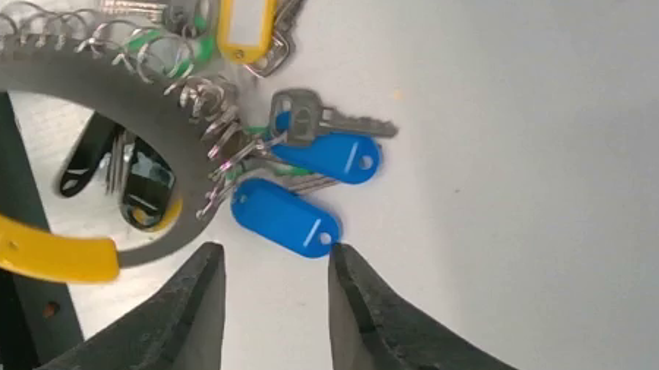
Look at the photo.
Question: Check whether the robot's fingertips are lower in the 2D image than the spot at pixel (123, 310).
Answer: No.

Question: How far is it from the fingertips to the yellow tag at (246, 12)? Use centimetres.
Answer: 14.3cm in a straight line.

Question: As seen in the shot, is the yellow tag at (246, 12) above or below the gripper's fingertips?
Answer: The yellow tag at (246, 12) appears above the gripper's fingertips in the shot.

